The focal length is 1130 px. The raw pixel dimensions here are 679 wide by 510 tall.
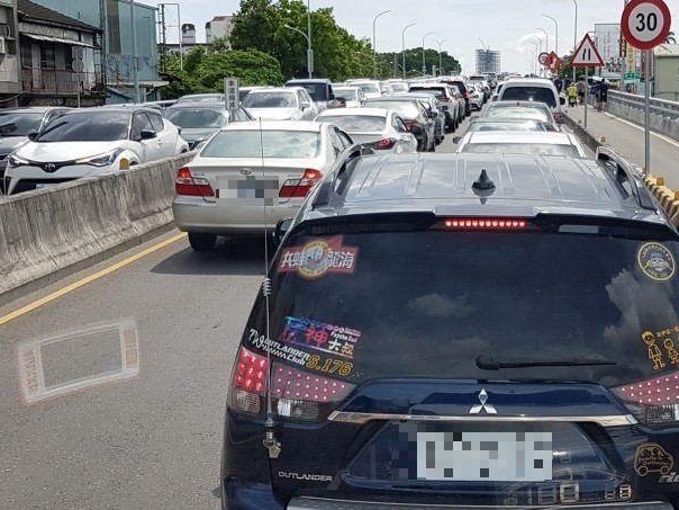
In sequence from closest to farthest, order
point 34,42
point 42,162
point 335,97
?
1. point 42,162
2. point 335,97
3. point 34,42

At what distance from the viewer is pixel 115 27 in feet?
229

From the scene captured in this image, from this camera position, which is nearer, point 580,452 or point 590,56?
point 580,452

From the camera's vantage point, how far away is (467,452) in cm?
348

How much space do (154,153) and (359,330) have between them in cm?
1657

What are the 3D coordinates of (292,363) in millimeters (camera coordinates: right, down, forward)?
(-152, 353, 3684)

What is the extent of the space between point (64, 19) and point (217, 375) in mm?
51982

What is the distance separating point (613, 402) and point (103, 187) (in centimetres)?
1141

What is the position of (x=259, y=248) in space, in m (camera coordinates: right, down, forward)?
(-1.01, -0.09, 14.23)

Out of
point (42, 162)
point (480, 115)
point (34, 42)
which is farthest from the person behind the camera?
point (34, 42)

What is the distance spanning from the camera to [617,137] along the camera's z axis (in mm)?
34083

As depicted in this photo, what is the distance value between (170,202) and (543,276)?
13446 millimetres

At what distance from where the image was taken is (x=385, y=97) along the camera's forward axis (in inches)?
1267

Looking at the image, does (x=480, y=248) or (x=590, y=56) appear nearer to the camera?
(x=480, y=248)

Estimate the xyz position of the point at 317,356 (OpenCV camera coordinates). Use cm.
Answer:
(-7, 33, 365)

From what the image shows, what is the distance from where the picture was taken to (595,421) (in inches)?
137

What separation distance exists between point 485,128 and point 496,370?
569 inches

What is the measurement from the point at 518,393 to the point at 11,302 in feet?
27.2

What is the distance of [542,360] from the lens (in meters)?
3.54

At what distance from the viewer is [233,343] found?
8848 mm

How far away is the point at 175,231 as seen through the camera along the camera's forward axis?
53.0 ft

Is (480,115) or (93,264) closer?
(93,264)

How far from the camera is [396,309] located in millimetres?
3646
